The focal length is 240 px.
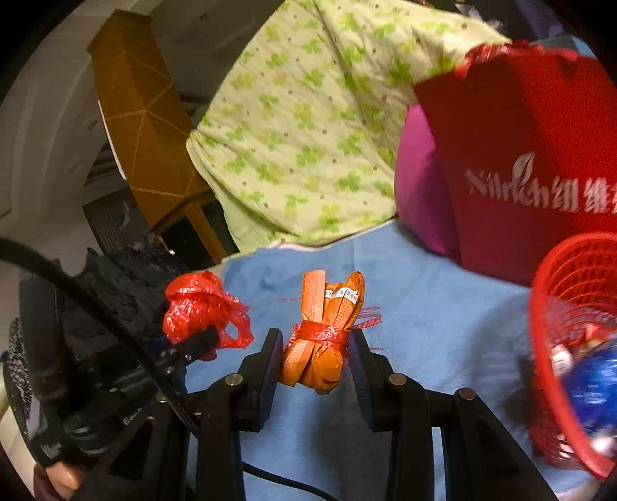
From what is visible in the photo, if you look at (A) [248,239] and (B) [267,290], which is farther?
(A) [248,239]

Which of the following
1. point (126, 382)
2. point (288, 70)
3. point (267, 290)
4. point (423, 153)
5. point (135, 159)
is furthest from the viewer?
point (135, 159)

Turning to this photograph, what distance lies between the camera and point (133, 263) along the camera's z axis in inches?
31.19

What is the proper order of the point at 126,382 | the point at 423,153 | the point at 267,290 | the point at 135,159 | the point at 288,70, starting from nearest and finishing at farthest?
the point at 126,382 < the point at 423,153 < the point at 267,290 < the point at 288,70 < the point at 135,159

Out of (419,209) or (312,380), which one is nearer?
(312,380)

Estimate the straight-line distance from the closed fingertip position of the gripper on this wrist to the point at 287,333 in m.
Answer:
0.354

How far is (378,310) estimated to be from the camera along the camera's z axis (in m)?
0.400

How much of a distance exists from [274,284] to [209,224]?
0.647m

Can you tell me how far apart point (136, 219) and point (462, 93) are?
187.08 inches

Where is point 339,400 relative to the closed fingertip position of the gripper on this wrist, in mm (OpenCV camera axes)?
(34, 132, 146)

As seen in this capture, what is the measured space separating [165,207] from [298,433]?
1.219 m

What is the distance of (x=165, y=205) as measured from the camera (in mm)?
1033

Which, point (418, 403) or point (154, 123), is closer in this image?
point (418, 403)

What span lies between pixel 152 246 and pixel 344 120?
113.1 cm

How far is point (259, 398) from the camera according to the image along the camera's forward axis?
7.2 centimetres

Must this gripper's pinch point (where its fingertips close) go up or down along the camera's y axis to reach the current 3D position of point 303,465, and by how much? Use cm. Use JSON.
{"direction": "down", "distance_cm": 19.2}

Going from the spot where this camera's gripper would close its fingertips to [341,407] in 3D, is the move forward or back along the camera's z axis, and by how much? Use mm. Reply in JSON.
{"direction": "forward", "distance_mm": 135}

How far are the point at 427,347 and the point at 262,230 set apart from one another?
1.011 meters

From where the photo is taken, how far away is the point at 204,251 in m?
1.142

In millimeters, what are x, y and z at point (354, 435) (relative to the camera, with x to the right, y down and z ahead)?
(48, 189, 221)

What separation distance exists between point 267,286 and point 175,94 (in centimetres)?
139.1

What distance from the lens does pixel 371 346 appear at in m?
0.335

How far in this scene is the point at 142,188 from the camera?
39.72 inches

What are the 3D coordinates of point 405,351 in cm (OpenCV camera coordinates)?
(12.8, 11.1, 29.6)

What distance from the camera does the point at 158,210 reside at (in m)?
1.059

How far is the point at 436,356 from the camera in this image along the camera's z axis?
10.28 inches

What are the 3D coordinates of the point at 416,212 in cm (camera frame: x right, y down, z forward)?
(22.3, -12.5, 46.5)
